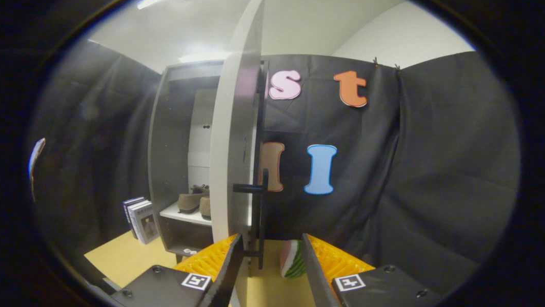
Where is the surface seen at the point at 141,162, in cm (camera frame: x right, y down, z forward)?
(-86.3, 3.8, 85.5)

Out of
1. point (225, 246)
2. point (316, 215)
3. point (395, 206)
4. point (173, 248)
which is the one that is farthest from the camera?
point (316, 215)

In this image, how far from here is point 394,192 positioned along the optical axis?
2.169 ft

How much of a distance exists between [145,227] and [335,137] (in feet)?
3.674

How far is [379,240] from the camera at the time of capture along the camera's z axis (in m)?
0.680

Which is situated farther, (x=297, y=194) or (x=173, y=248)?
(x=297, y=194)

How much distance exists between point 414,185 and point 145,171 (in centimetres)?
153.4

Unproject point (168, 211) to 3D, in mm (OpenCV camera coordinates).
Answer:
(-383, 229, 491)

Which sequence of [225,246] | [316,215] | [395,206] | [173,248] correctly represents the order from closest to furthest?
[225,246], [173,248], [395,206], [316,215]

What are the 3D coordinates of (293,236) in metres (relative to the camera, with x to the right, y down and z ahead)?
(0.118, 0.559, 0.869)

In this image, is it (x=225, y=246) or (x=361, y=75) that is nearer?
(x=225, y=246)

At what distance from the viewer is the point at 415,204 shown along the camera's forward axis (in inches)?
20.33

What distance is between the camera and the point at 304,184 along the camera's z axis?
83.8 centimetres

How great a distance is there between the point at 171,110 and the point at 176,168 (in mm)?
278

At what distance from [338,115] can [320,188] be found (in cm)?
43.7

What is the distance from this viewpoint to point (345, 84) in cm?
74.0

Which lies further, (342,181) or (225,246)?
(342,181)

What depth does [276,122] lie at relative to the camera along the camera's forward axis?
85.1 cm

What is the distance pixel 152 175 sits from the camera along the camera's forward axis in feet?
1.513

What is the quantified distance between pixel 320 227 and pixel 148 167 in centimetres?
89.3

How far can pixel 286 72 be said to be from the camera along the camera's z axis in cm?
82.0

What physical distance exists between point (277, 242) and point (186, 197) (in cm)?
57.5

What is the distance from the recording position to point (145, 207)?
24.88 inches
